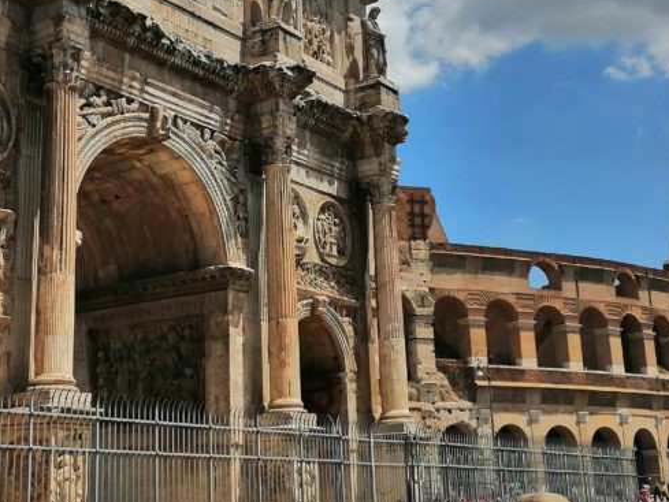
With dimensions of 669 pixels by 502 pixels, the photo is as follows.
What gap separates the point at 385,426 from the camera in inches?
826

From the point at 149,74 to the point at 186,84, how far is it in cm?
91

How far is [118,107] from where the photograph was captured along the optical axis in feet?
54.9

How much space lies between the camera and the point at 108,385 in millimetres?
19539

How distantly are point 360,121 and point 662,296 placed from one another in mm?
29688

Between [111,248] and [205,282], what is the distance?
2248mm

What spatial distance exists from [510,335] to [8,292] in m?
30.9

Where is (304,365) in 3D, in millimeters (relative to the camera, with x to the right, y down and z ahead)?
(-585, 2126, 21635)

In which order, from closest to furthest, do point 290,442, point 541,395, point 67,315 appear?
point 67,315 < point 290,442 < point 541,395

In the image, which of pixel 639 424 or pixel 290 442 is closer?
pixel 290 442

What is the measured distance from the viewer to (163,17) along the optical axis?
18.2 meters

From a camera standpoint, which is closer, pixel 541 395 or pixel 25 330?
pixel 25 330

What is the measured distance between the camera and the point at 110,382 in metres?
19.5

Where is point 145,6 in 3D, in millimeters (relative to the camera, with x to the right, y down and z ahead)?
(-3001, -3901, 17777)

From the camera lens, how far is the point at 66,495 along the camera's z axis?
13695mm

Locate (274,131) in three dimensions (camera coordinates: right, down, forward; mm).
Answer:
(-1018, -2012, 19228)

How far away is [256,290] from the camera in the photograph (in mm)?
18941

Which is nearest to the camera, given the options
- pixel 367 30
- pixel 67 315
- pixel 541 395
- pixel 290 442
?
pixel 67 315

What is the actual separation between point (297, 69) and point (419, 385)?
1799 cm

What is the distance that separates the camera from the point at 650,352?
1868 inches

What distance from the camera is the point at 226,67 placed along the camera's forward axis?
1862cm

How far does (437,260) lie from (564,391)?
6.55m

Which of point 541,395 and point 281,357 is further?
point 541,395
